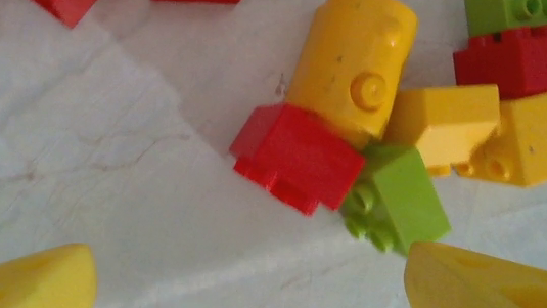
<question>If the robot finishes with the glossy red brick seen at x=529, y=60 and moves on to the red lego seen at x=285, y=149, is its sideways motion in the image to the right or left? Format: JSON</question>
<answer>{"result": "left"}</answer>
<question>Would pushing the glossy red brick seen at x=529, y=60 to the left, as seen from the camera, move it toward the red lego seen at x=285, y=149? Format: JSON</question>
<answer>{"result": "yes"}</answer>
